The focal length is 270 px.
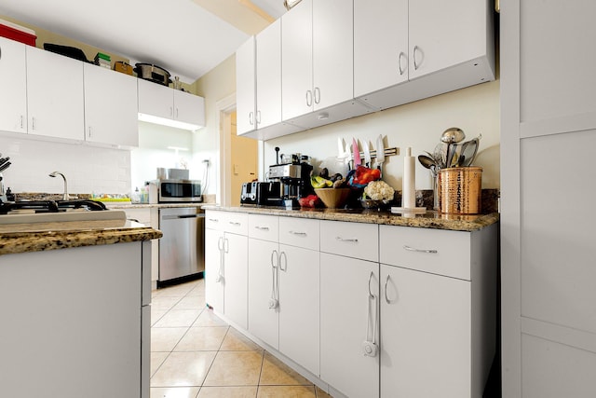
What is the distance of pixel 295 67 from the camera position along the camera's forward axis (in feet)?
6.65

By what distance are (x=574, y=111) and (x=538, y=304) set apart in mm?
690

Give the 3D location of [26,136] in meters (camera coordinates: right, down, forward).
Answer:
(-2.73, -0.63, 2.75)

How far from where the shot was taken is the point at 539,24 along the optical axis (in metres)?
1.00

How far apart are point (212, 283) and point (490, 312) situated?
199cm

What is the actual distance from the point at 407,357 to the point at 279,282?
80 centimetres

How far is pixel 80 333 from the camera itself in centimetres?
67

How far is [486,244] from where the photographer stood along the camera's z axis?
1.09 m

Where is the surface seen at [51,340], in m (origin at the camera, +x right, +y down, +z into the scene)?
(-0.57, 0.33, 0.64)

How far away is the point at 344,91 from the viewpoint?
171cm

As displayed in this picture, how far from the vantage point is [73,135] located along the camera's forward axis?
9.42 ft

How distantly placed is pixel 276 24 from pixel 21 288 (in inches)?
89.5

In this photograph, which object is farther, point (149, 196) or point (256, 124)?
point (149, 196)

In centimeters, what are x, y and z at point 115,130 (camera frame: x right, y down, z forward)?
(-210, -79, 314)

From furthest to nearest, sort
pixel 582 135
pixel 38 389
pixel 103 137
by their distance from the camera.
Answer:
1. pixel 103 137
2. pixel 582 135
3. pixel 38 389

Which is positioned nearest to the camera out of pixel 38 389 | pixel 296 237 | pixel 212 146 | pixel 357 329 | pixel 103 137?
pixel 38 389

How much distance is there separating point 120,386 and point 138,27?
10.9 feet

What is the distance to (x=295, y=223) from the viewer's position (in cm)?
157

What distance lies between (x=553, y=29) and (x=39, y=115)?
3.83m

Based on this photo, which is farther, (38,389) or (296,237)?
(296,237)

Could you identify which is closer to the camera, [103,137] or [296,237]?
[296,237]

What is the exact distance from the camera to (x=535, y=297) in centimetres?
101

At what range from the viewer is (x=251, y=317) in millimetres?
1894
